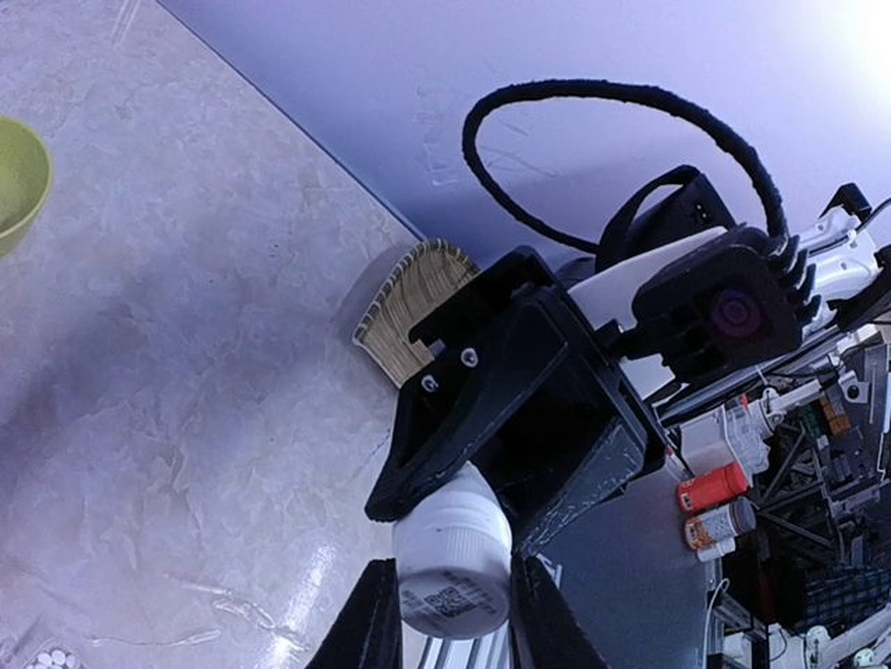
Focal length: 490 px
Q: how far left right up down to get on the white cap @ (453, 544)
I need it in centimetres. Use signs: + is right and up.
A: [0.0, 0.7]
